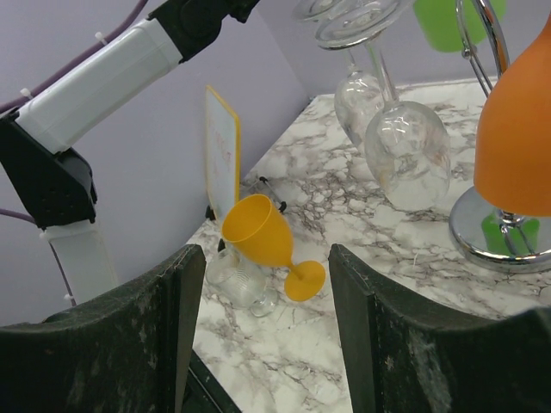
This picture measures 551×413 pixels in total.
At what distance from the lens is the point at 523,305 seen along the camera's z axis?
1.183 feet

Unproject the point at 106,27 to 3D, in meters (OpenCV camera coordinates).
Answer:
(-0.354, -0.375, 0.688)

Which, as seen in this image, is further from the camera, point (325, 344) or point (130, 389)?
point (325, 344)

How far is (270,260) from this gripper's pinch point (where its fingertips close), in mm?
318

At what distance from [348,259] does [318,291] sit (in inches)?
16.42

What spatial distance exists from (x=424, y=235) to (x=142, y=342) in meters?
0.470

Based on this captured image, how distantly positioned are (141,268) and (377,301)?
844mm

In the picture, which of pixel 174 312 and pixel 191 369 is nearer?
pixel 174 312

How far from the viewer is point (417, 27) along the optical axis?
663 millimetres

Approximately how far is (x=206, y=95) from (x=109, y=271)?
0.480 m

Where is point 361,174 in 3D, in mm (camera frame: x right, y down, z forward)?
(160, -67, 651)

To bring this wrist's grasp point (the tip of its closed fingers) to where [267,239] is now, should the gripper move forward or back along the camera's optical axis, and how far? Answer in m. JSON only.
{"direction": "forward", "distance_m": 0.287}

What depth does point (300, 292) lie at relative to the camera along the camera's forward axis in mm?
537

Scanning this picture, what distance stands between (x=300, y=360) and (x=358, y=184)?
331mm

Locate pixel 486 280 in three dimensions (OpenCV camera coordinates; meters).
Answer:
(0.249, 0.085, 0.398)

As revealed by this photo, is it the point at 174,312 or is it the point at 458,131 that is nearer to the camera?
the point at 174,312

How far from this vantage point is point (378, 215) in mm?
558

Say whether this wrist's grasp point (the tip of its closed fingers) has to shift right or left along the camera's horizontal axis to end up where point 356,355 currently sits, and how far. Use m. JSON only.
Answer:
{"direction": "right", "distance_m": 0.029}

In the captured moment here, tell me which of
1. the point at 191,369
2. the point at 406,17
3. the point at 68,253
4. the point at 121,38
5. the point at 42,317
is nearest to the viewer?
the point at 121,38

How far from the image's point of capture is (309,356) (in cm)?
45.6

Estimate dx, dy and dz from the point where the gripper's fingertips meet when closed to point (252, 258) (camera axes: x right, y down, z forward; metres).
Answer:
(-0.029, 0.048, 0.311)

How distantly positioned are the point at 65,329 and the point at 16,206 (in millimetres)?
763

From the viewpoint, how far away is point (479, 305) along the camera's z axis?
383 mm

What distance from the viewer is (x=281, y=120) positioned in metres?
1.005

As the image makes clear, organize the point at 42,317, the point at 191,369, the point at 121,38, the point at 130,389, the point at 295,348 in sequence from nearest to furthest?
1. the point at 130,389
2. the point at 121,38
3. the point at 295,348
4. the point at 191,369
5. the point at 42,317

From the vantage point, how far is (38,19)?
619mm

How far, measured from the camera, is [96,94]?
0.369m
